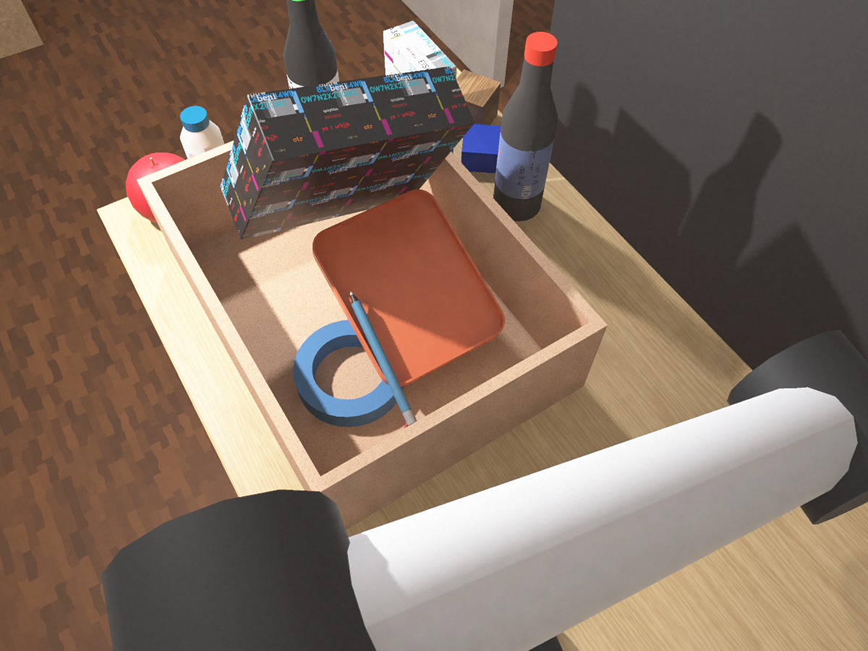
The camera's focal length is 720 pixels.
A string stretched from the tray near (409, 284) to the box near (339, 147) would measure 7.6 in.
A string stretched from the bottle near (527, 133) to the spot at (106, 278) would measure 60.9 in.
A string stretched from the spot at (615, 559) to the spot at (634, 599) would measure 12.2 in.
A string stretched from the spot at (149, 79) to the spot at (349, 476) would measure 87.2 in.
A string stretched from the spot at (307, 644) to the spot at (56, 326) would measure 73.0 in.
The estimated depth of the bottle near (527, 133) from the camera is 30.1 in.
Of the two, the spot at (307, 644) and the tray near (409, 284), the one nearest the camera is the spot at (307, 644).
